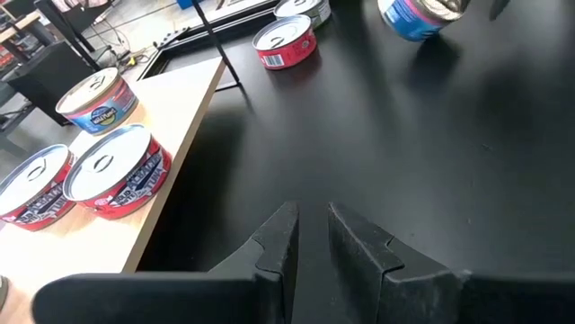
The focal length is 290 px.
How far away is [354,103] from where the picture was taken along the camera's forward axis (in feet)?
0.99

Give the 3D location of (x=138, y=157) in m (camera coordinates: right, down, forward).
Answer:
(-0.123, -0.006, 0.238)

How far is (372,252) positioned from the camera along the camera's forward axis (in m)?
0.07

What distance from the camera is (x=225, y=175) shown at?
0.980 ft

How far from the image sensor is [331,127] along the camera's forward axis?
290mm

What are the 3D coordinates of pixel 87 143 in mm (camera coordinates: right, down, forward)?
(-249, -27, 357)

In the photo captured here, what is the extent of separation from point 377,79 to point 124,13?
18.915 ft

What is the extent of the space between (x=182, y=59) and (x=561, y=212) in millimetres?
578

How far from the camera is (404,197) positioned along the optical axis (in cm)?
21.4

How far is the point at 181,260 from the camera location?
24.8cm

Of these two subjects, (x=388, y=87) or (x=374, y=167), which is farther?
(x=388, y=87)

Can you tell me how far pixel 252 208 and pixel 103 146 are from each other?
0.496 ft

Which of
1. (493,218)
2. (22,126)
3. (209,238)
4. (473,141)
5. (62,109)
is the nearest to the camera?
(493,218)

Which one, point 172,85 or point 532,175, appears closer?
point 532,175

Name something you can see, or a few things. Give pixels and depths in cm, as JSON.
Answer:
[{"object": "red-sided tin", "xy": [287, 44], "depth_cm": 37.6}]

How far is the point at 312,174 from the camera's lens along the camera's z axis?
0.26m

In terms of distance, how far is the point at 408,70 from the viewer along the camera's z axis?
305mm

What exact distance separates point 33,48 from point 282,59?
13.363 ft
